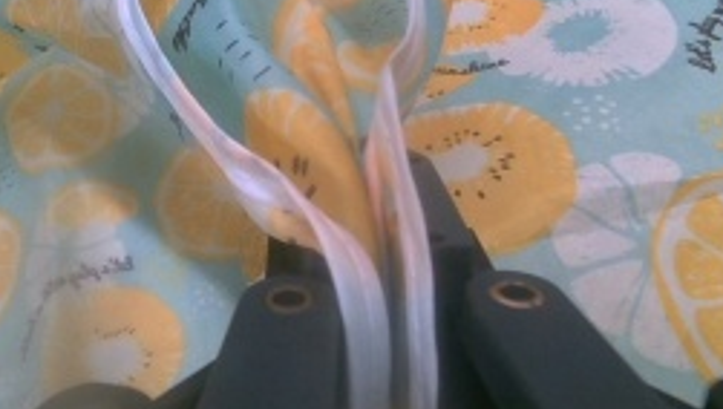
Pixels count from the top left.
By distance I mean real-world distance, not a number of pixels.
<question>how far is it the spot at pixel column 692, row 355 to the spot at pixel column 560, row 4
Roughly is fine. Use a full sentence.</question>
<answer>As the crow flies, the spot at pixel column 692, row 355 to the spot at pixel column 560, row 4 is 122 mm.</answer>
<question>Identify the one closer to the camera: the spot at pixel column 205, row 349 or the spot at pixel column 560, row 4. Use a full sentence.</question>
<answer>In this photo, of the spot at pixel column 205, row 349 and the spot at pixel column 560, row 4, the one closer to the camera is the spot at pixel column 205, row 349.</answer>
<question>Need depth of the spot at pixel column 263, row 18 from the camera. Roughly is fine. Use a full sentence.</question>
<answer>The camera's distance to the spot at pixel column 263, row 18 comes out to 119 mm.</answer>
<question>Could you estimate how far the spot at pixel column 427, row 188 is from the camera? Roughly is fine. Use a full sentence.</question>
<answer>The depth of the spot at pixel column 427, row 188 is 97 mm.</answer>
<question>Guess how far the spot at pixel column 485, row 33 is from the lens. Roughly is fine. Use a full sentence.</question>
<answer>Measured from the camera, the spot at pixel column 485, row 33 is 214 mm away.</answer>
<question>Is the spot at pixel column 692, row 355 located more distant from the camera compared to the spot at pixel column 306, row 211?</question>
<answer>Yes</answer>
